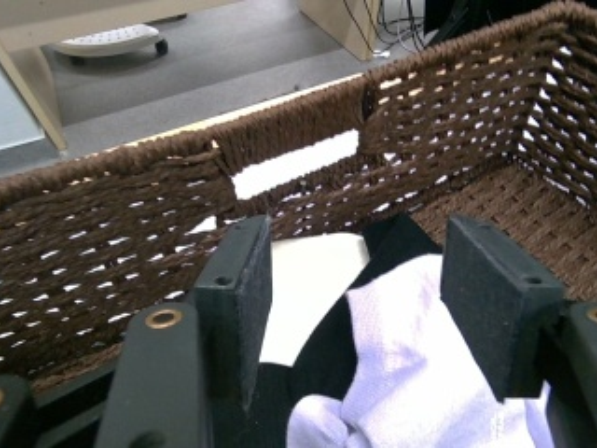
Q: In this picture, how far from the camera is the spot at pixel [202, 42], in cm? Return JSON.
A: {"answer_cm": 178.1}
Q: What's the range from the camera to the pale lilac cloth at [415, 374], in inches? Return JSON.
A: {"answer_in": 6.7}
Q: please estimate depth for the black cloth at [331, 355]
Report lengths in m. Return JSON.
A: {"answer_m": 0.201}
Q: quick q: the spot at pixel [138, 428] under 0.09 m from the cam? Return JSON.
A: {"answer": true}
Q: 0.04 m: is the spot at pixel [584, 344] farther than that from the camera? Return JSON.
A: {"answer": true}
